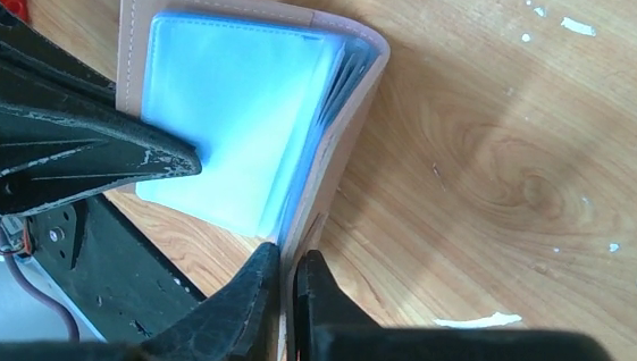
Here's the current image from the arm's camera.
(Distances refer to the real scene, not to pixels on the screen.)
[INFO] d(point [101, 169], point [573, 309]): 0.18 metres
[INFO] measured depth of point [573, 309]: 0.16 metres
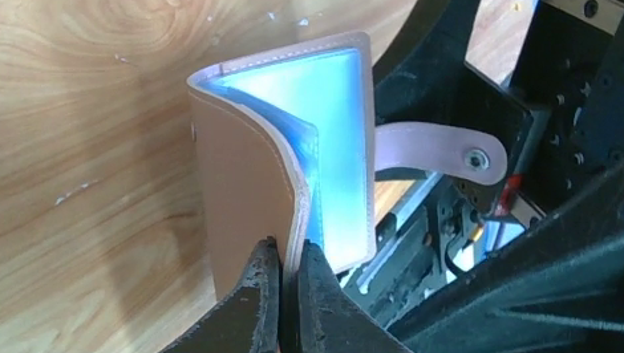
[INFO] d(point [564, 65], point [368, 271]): 0.19 metres
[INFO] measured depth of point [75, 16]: 0.17 metres
